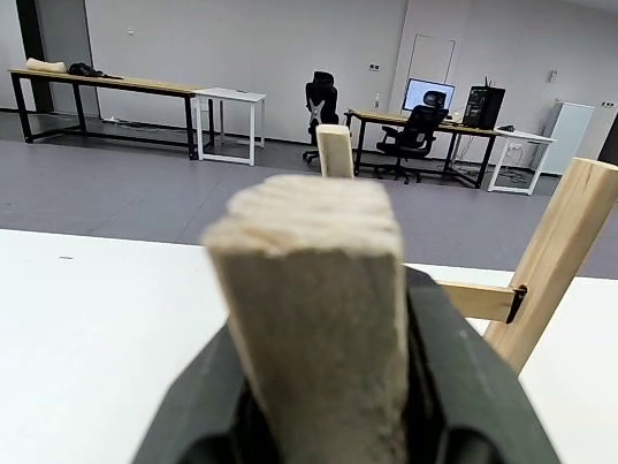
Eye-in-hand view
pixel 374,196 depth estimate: 7 cm
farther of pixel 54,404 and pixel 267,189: pixel 54,404
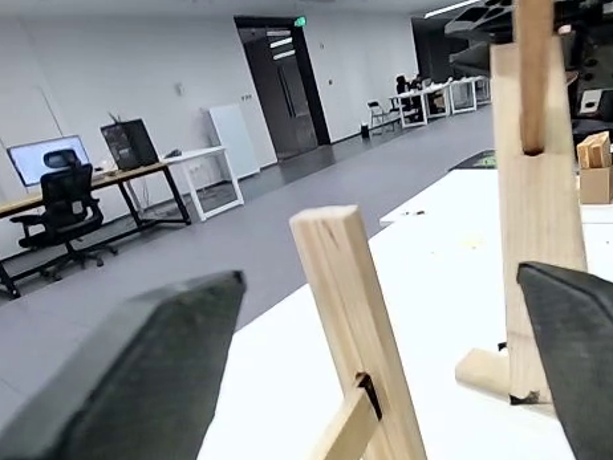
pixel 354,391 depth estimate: 18 cm
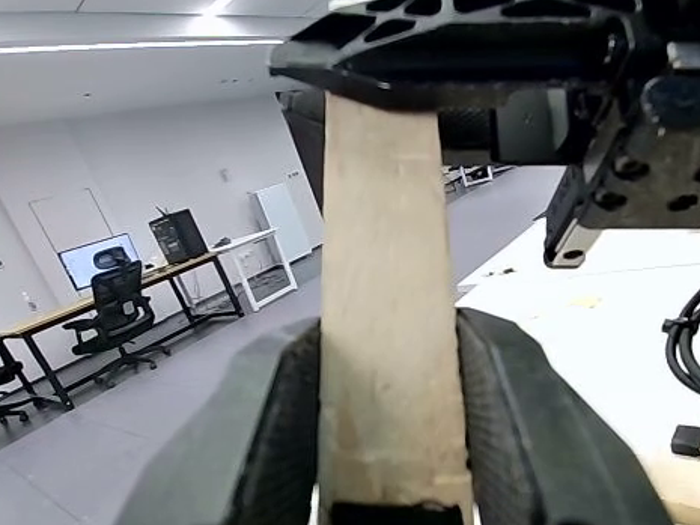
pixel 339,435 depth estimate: 8 cm
